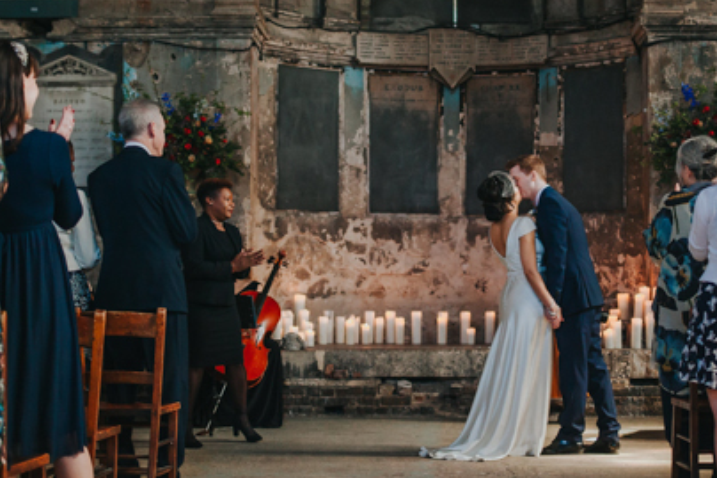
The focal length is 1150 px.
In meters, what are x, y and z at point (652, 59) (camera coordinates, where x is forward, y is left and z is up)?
(9.11, -2.39, 1.46)

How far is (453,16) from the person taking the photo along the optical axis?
48.3 ft

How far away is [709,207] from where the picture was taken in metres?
4.22

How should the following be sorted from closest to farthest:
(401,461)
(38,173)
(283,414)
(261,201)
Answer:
(38,173), (401,461), (283,414), (261,201)

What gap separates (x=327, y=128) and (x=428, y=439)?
13.7 feet

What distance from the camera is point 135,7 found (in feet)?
30.9

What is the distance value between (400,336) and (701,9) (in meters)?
3.61

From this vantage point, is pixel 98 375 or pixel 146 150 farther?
pixel 146 150

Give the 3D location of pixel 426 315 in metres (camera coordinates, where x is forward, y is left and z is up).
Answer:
(10.49, -0.63, -0.70)

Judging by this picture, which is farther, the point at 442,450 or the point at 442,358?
the point at 442,358

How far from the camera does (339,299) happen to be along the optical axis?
410 inches

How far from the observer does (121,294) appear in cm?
488

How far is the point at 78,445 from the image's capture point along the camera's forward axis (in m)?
3.47

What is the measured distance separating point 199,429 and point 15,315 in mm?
4348

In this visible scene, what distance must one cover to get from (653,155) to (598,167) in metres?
1.07

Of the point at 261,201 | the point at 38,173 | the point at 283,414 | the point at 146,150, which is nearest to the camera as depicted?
the point at 38,173

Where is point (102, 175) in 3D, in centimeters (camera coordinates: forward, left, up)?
(497, 109, 27)

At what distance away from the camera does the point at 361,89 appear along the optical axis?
417 inches

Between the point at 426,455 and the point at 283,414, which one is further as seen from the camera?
the point at 283,414

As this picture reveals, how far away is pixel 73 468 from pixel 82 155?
6.13 meters

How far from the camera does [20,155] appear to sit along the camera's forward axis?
347cm

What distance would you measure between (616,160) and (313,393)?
3479mm

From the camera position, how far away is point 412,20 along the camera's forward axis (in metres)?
14.0
